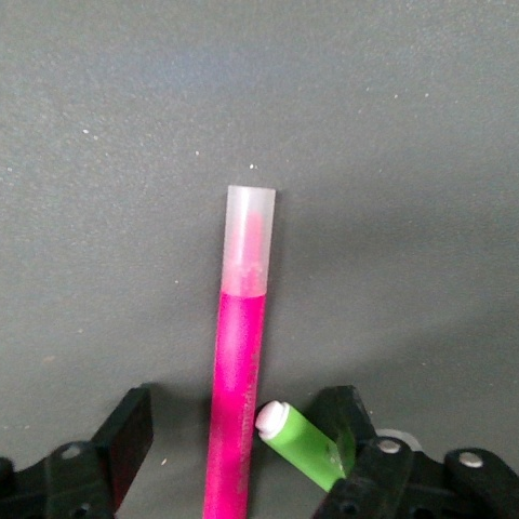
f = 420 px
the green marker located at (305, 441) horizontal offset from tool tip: 23 mm right
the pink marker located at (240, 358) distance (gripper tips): 39 mm
